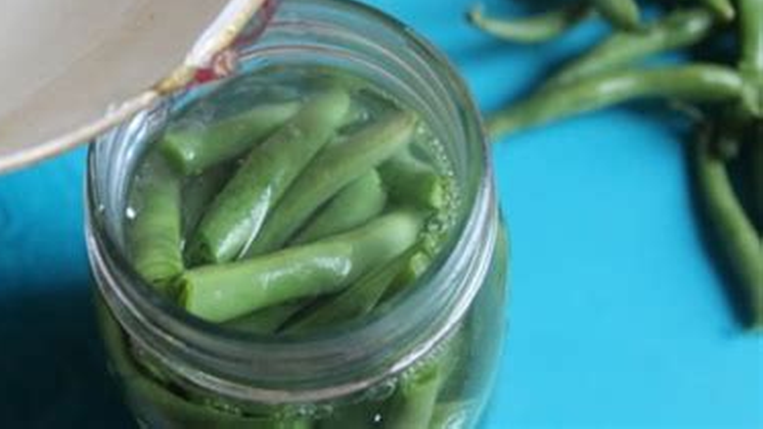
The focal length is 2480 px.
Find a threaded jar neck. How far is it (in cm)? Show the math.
Position in the image: (352, 340)
Opposite edges: (185, 376), (442, 58)
Size in the image = √((442 - 185)² + (376 - 58)²) = 409 px
Actual size ≈ 8.5 cm
Distance from the camera = focal length × actual size / size in the image = 2480 × 8.5 / 409 = 51.5 cm
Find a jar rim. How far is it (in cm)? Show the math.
Position in the image: (328, 340)
Opposite edges: (136, 336), (491, 193)
Size in the image = √((491 - 136)² + (336 - 193)²) = 383 px
Actual size ≈ 7.8 cm
Distance from the camera = focal length × actual size / size in the image = 2480 × 7.8 / 383 = 50.5 cm
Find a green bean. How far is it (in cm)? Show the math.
Position in the image: (620, 92)
Opposite edges: (487, 119), (739, 74)
Size in the image = √((739 - 487)² + (119 - 74)²) = 256 px
Actual size ≈ 6.6 cm
Distance from the camera = focal length × actual size / size in the image = 2480 × 6.6 / 256 = 63.9 cm
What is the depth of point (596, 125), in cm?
64.7
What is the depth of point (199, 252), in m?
0.53
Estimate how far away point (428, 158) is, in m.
0.55
